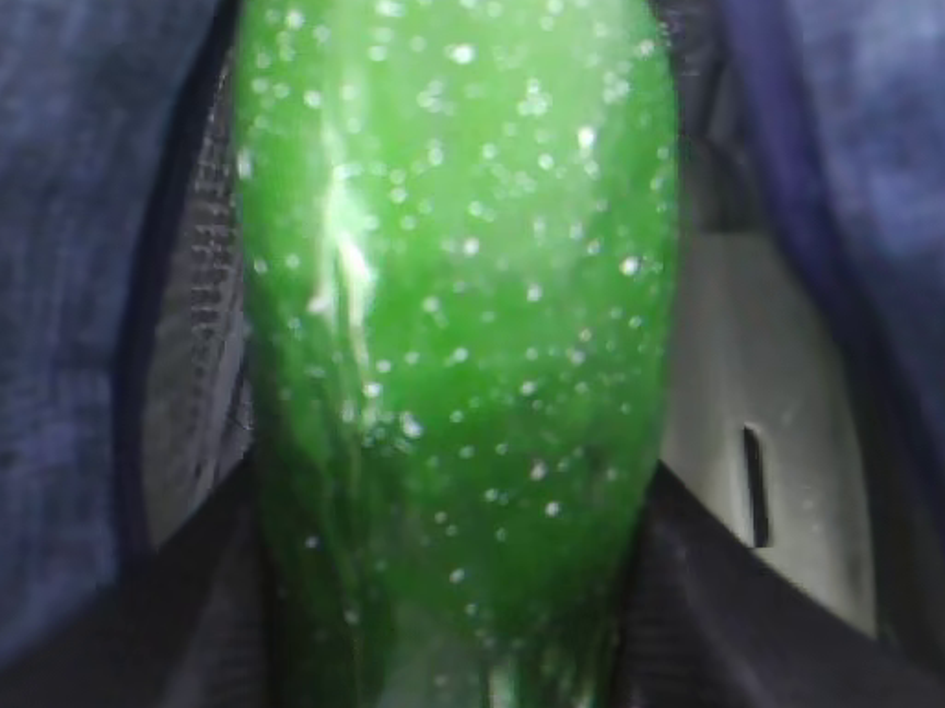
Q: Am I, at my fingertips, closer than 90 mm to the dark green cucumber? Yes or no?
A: yes
